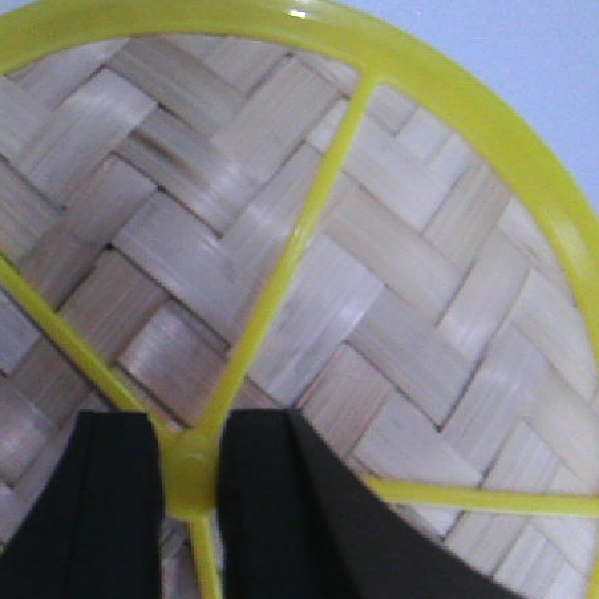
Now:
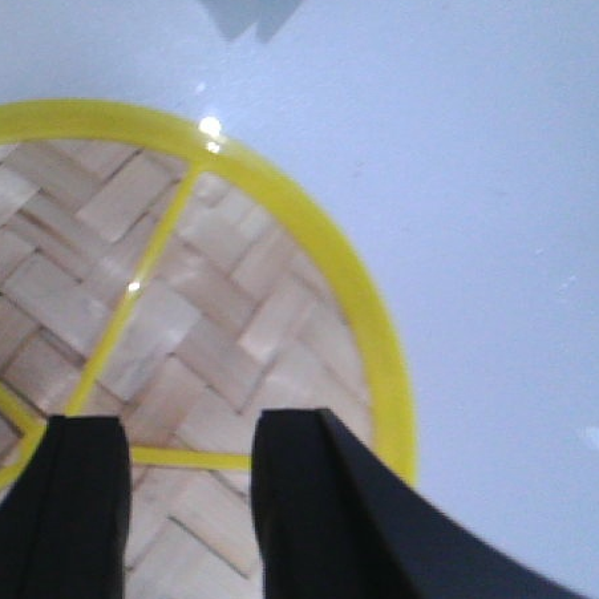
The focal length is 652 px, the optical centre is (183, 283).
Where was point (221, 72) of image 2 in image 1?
hidden
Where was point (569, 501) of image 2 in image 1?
out of view
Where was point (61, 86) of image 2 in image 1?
hidden
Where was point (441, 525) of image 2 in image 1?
on the gripper
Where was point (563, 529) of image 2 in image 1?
out of view
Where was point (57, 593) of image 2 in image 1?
on the gripper
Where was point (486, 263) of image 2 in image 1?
hidden
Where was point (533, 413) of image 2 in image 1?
out of view
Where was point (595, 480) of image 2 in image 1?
out of view
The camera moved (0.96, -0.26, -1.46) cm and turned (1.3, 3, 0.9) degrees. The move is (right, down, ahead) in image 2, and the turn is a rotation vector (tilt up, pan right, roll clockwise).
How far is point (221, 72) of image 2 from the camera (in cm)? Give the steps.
Same point in image 1: hidden, so can't triangulate
Depth by eye: about 34.0 cm
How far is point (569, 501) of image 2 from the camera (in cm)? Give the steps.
Same point in image 1: out of view, so can't triangulate
Depth by eye: about 32.1 cm
